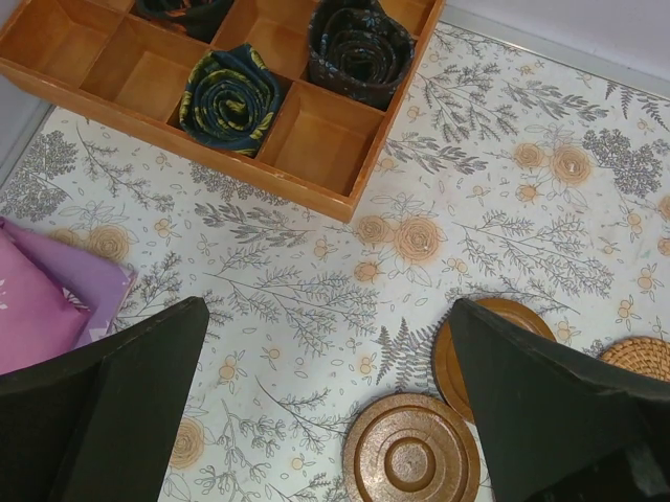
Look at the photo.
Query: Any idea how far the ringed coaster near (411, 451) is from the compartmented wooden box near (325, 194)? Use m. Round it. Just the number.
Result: 0.22
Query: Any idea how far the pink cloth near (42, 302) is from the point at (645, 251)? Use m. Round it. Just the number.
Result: 0.51
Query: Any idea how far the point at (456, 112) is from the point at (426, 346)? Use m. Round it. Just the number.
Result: 0.23
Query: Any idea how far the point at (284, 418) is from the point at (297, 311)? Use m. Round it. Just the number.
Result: 0.09
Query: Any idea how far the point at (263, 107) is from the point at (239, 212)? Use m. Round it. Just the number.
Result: 0.09
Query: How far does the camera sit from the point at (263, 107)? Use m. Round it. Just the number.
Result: 0.34
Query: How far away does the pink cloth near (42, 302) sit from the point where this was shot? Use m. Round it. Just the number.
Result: 0.30
